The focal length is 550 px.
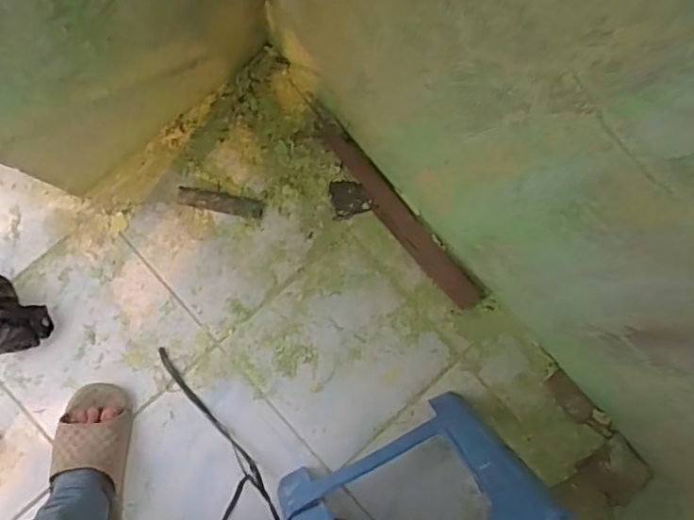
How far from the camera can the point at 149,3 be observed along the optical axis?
0.646 m

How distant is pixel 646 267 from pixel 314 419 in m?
0.569

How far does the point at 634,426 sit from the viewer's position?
92.9 centimetres

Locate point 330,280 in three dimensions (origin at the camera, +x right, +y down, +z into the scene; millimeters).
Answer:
(-29, 35, 960)

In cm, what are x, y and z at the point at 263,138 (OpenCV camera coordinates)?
(-14.8, -21.7, 97.7)

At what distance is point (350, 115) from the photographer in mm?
941

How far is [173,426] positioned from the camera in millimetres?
910

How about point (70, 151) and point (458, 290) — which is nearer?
point (70, 151)

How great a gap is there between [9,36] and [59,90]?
13.4cm

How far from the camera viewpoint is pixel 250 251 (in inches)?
37.36

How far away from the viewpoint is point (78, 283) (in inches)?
35.85

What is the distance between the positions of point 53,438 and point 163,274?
0.309 m

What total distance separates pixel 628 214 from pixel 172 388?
726 mm

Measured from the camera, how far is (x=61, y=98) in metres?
0.669

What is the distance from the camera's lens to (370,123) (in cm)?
88.1

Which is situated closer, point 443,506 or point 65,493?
point 65,493

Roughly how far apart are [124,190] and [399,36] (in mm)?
564

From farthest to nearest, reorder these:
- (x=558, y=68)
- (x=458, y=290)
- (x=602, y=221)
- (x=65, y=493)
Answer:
(x=458, y=290) > (x=65, y=493) > (x=602, y=221) > (x=558, y=68)

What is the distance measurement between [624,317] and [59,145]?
780 millimetres

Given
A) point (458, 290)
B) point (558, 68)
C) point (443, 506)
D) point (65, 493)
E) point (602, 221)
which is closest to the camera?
point (558, 68)

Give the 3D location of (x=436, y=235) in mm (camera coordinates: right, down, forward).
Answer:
(158, -43, 976)

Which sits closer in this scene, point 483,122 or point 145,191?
point 483,122

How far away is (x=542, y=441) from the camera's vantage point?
961mm
